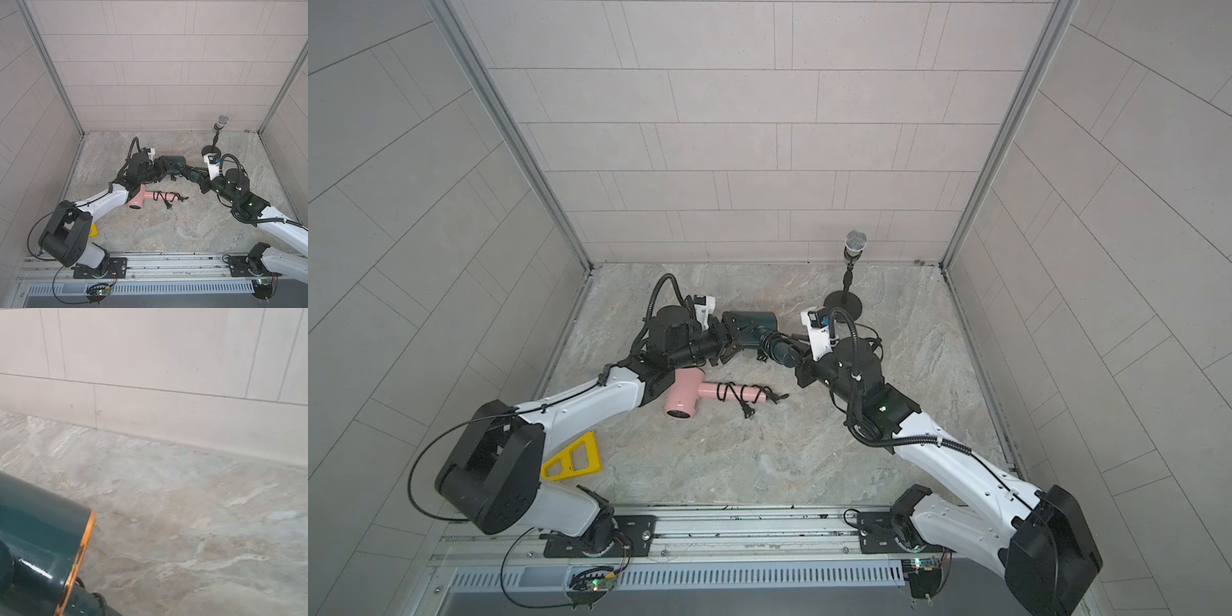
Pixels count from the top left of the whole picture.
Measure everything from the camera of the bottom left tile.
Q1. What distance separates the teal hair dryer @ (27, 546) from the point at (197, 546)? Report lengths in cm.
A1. Just about 31.6cm.

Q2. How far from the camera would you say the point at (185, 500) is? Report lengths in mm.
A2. 502mm from the camera.

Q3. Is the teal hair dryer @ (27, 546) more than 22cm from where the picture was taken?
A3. No.

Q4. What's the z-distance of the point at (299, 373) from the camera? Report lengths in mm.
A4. Depth: 529mm.

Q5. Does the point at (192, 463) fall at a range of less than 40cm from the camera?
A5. No.

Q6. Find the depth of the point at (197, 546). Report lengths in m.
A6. The camera is 0.444m from the point at (197, 546).

